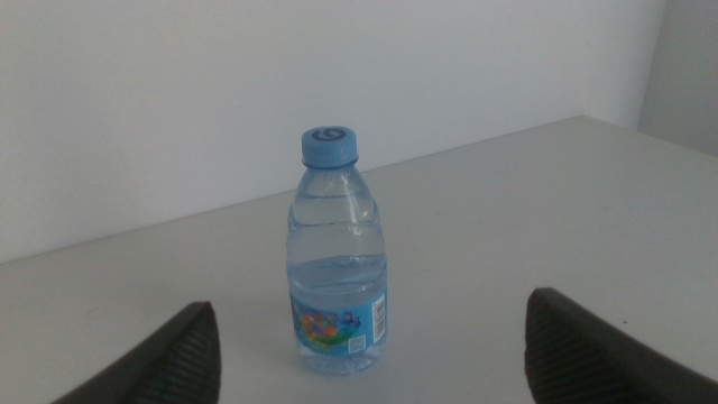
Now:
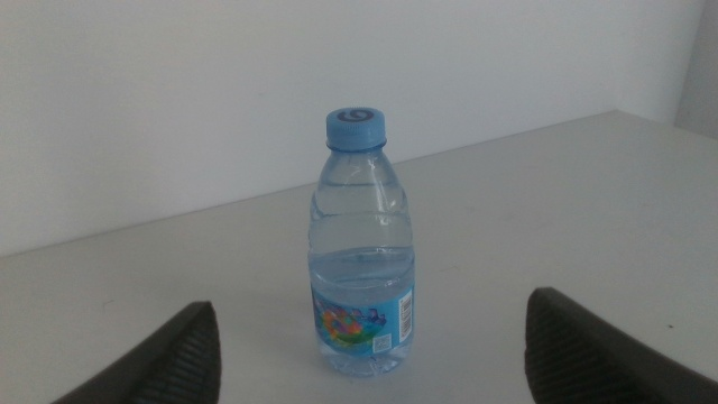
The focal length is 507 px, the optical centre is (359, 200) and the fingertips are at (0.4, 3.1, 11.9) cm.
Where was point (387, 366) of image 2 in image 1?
[363, 364]
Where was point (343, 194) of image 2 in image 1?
[319, 206]
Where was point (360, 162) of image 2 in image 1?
[334, 177]
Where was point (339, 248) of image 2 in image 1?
[315, 257]
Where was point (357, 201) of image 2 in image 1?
[331, 212]
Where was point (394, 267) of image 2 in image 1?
[367, 273]
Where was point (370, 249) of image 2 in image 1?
[344, 258]
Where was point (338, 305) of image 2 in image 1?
[315, 310]
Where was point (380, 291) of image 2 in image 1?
[354, 296]
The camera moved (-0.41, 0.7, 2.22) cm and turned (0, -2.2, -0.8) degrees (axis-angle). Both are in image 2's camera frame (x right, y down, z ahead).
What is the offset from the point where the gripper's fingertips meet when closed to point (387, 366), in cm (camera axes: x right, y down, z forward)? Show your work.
In image 1: (363, 364)
Lens distortion: small
With the camera's turn undone = (363, 364) rotated by (0, 2.2, 0.8) degrees = (380, 364)
Parallax in x = 380 - 387 = -7 px, too small to triangulate
Depth ≈ 33.5 cm
Right of the camera = (x - centre x) · depth / focal length = (387 - 359) · 33.5 / 507 = 1.9 cm
Down from the camera = (y - centre y) · depth / focal length = (366 - 200) · 33.5 / 507 = 11.0 cm
Offset = (right, down, depth) - fingertips = (1.9, 11.0, 33.5) - (0.4, 3.1, 11.9) = (1.5, 7.9, 21.6) cm
Between the fingers? no
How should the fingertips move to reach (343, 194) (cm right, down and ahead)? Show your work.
In image 1: (319, 206)
Lens distortion: small, but the shift is too small to rely on once the turn is undone
Depth ≈ 28.6 cm
Right of the camera = (x - centre x) · depth / focal length = (343 - 359) · 28.6 / 507 = -0.9 cm
Down from the camera = (y - centre y) · depth / focal length = (194 - 200) · 28.6 / 507 = -0.3 cm
Offset = (right, down, depth) - fingertips = (-0.9, -0.3, 28.6) - (0.4, 3.1, 11.9) = (-1.3, -3.4, 16.7) cm
Between the fingers? no
